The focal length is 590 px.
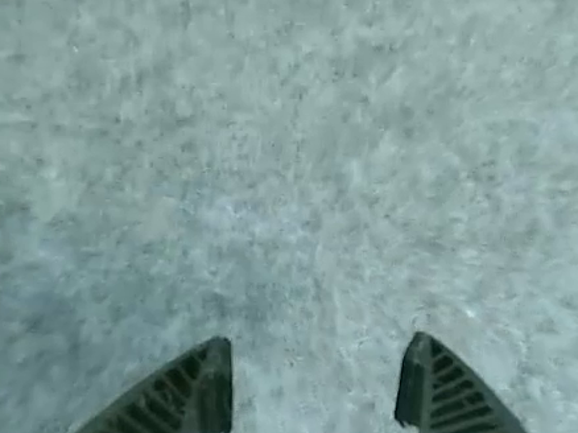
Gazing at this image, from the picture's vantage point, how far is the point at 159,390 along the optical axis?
10.8cm

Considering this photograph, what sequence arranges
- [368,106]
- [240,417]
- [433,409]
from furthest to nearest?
[368,106] > [240,417] > [433,409]

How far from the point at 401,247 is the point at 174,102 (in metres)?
0.08

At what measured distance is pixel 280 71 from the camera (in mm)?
184

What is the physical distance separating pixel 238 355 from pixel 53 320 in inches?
2.05

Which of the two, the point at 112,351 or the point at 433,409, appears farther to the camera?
the point at 112,351

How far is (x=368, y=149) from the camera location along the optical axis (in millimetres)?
181

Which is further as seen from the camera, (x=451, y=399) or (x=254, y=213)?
(x=254, y=213)

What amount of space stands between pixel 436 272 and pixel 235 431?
0.07 metres

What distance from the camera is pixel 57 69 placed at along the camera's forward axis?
0.18 meters

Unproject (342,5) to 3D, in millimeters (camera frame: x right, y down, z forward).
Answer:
(17, -66, 191)

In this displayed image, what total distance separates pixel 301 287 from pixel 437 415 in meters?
0.07

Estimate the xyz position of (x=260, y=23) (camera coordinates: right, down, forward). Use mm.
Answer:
(-9, -60, 188)

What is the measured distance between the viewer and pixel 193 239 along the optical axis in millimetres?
171

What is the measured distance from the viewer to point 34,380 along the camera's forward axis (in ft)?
0.52

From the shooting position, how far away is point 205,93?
181mm

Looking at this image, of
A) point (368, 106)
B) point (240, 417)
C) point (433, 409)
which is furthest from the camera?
point (368, 106)

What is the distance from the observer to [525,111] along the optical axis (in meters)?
0.19

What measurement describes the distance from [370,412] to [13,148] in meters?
0.13

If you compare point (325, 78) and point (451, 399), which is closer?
point (451, 399)

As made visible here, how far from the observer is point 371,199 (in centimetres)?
17.7

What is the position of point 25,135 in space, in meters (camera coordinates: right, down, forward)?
(-0.077, -0.024, 0.175)

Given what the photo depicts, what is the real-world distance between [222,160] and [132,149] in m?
0.03
